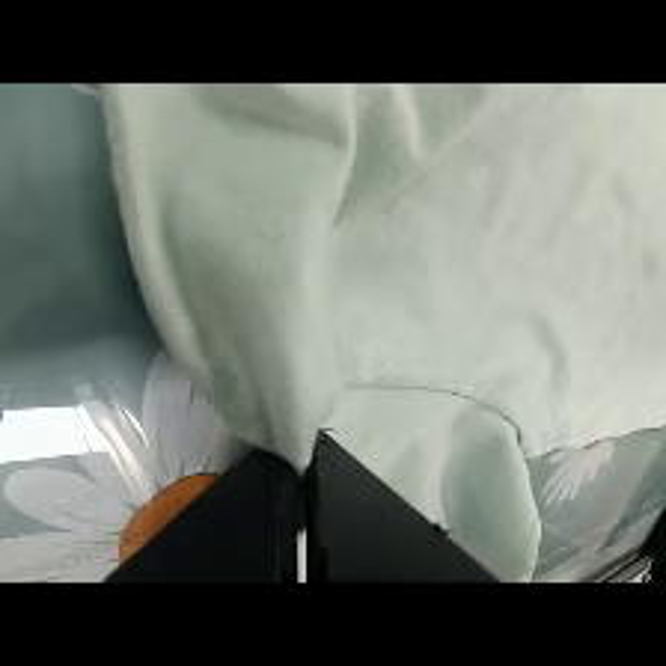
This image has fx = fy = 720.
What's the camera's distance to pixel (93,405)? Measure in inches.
6.4in

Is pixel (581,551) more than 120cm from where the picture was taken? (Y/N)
N

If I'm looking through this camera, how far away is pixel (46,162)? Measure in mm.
129mm

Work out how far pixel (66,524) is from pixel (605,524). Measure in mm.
472mm

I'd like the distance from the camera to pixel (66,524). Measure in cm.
17.3cm

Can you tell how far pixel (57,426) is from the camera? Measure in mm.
158mm

